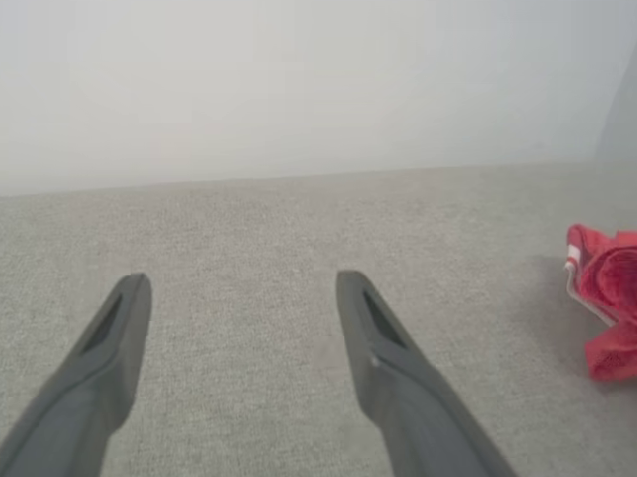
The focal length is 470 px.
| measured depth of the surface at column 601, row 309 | 0.272 metres |
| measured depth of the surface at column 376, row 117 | 0.618 metres |
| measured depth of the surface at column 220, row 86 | 0.531 metres |
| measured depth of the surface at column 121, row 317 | 0.084 metres |
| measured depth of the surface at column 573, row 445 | 0.216 metres |
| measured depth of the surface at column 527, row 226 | 0.348 metres |
